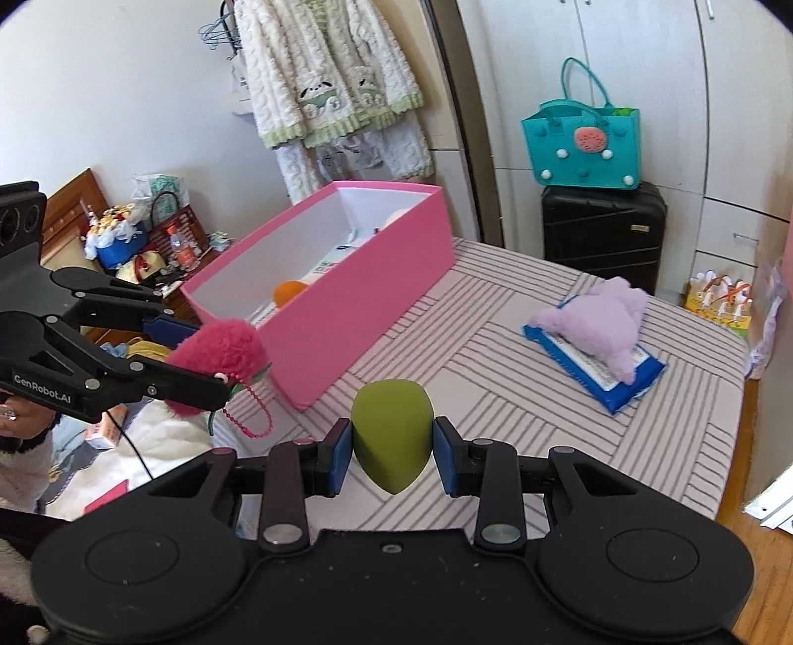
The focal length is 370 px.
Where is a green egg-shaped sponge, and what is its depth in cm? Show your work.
Position in the image: (392, 415)
Opposite edges: (389, 380), (398, 492)
Size in pixels = √((398 − 389)² + (492 − 380)²) = 112 px
Physical size ≈ 4.5 cm
Distance = focal length × physical size / size in pixels = 370 × 4.5 / 112 = 14.9 cm
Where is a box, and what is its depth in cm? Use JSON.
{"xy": [312, 339], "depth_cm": 33.8}
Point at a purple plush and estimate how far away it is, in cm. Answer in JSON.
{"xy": [601, 321], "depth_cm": 28.5}
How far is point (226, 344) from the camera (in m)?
0.176
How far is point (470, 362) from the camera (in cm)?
35.4
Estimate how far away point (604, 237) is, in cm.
81.9
